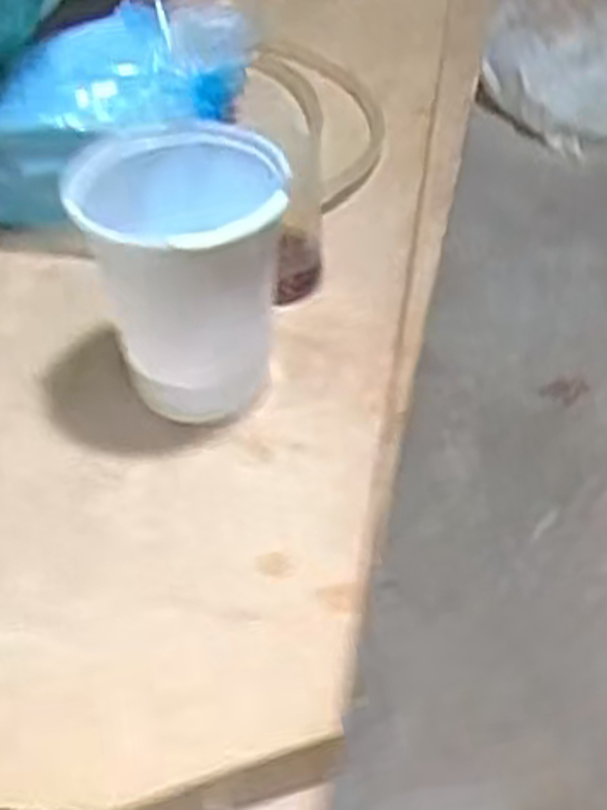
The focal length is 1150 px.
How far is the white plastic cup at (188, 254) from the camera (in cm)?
63.4
